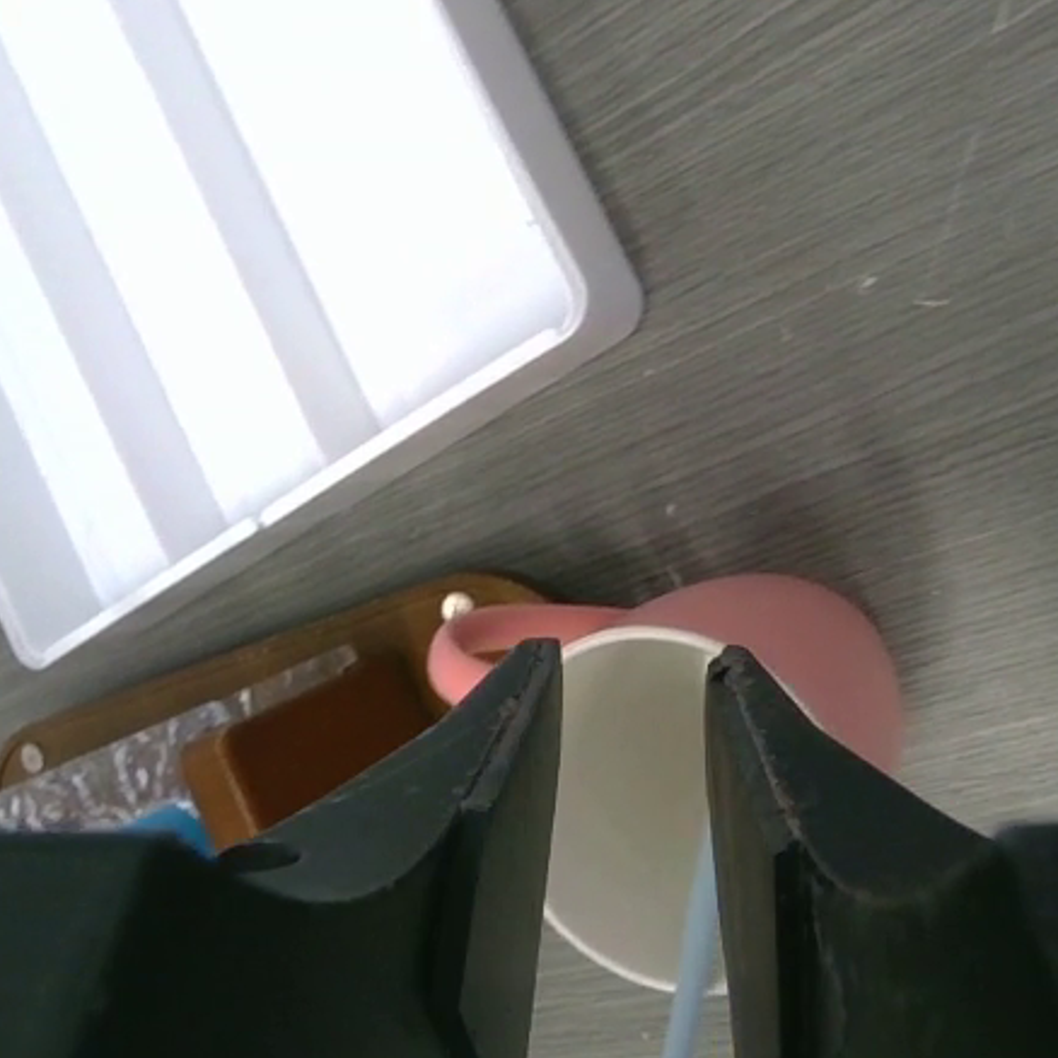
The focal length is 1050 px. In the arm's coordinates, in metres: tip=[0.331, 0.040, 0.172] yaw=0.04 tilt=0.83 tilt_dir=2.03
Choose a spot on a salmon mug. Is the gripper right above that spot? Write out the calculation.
Salmon mug: pixel (634, 650)
Where the gripper would land: (867, 538)
Offset right in the picture ≈ -0.031 m
Offset up in the picture ≈ -0.015 m
Picture right, in the arm's axes = (cos(yaw), sin(yaw)) = (cos(0.04), sin(0.04)) = (0.999, 0.040)
Picture up, in the arm's axes = (-sin(yaw), cos(yaw)) = (-0.040, 0.999)
Move = offset right × picture right + offset up × picture up = -0.031 × (0.999, 0.040) + (-0.015) × (-0.040, 0.999) = (-0.030, -0.016) m
New position = tip + move = (0.331, 0.040) + (-0.030, -0.016) = (0.301, 0.024) m
Length of the move = √((-0.030)² + (-0.016)²) = 0.034 m
Lined up (within 0.02 m)? 0.034 ≥ 0.02, so no
